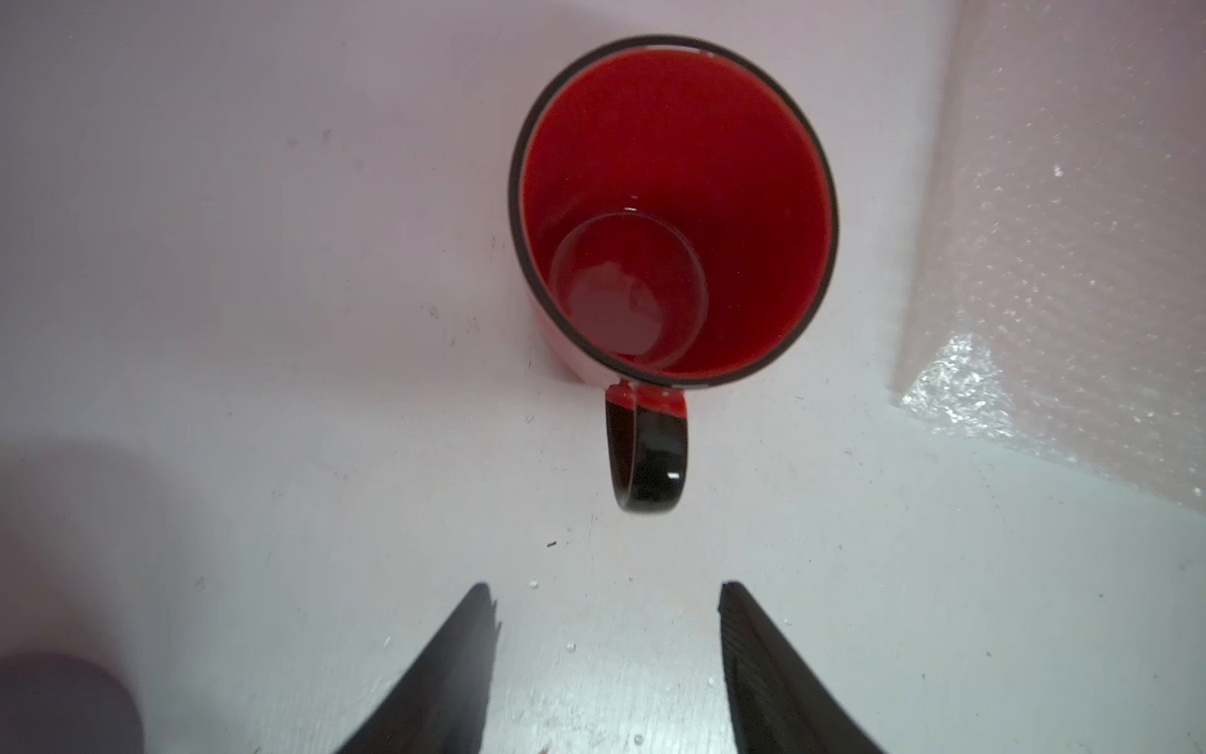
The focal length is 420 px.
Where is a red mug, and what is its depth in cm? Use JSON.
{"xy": [672, 202], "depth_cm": 17.6}
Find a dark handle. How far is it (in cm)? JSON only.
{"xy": [647, 412], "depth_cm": 11.2}
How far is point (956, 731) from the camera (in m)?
0.193
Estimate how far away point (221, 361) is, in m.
0.167
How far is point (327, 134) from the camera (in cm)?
18.1
